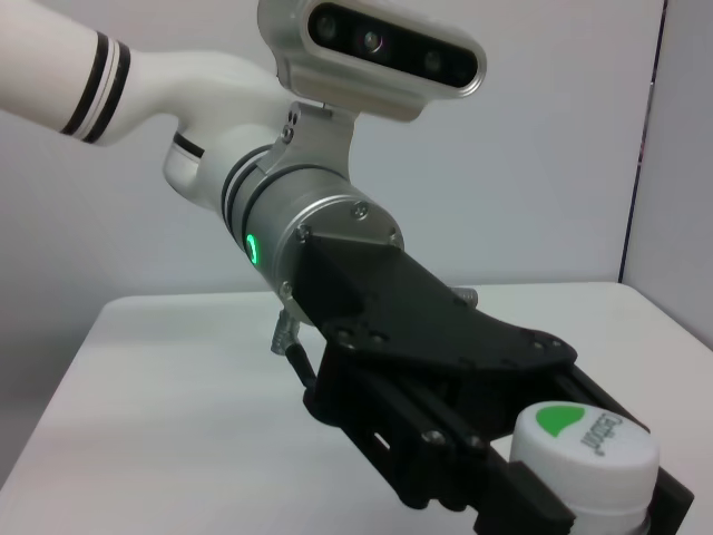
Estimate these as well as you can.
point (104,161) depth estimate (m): 0.69
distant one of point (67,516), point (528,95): point (528,95)
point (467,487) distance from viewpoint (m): 0.16
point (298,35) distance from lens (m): 0.23
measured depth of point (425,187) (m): 0.75
